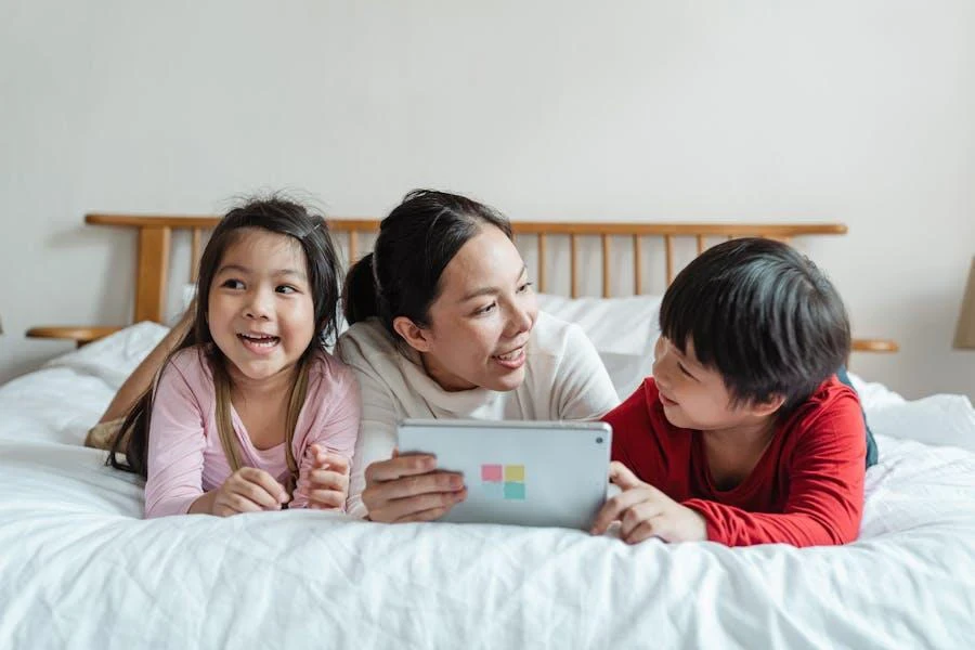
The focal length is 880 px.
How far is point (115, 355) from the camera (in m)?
2.168
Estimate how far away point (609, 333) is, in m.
2.145
